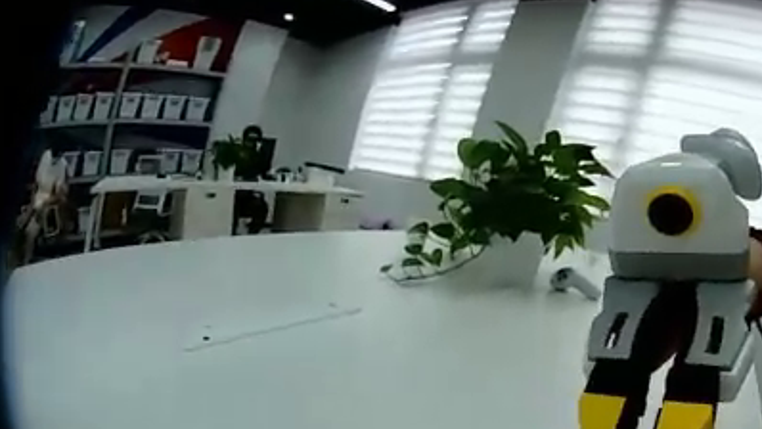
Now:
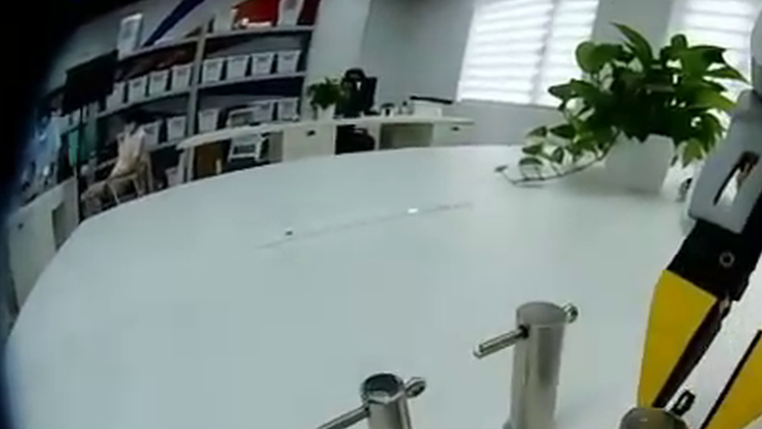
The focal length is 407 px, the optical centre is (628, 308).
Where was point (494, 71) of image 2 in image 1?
[386, 141]
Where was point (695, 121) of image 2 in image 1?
[564, 216]
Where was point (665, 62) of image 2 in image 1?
[539, 157]
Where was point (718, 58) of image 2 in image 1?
[588, 155]
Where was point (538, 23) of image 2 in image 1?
[432, 94]
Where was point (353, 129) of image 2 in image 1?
[250, 194]
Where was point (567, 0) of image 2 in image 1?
[461, 72]
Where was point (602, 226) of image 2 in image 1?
[476, 331]
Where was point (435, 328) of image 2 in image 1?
out of view
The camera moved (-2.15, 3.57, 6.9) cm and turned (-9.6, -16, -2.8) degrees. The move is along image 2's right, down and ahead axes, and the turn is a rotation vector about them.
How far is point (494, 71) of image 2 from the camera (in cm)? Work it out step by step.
Same point in image 1: (386, 141)
Lens distortion: too large to triangulate
Estimated depth ≈ 333.2 cm
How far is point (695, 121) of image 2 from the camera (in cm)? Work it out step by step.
Same point in image 1: (564, 216)
Lens distortion: too large to triangulate
Estimated depth ≈ 79.6 cm
